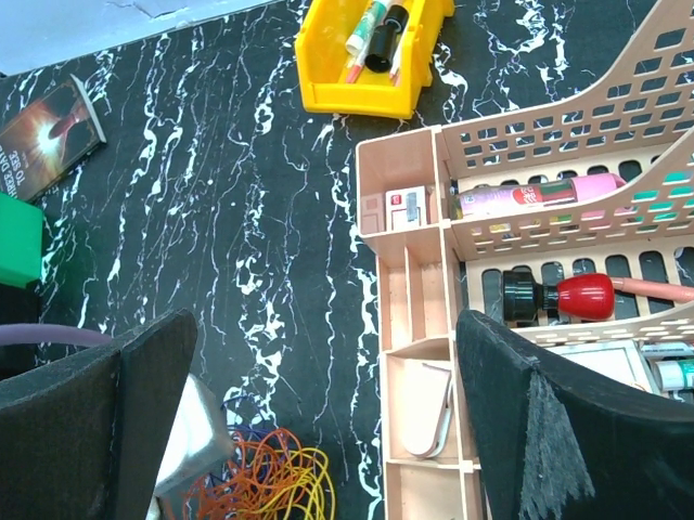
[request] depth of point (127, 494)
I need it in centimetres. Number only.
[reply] 10.2
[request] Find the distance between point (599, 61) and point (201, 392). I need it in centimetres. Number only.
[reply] 43.8
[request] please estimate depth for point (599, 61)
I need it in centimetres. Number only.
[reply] 42.7
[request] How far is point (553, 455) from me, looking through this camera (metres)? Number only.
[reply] 0.081
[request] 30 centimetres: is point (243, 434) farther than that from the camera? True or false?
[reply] true
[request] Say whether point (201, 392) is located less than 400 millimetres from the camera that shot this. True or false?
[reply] true
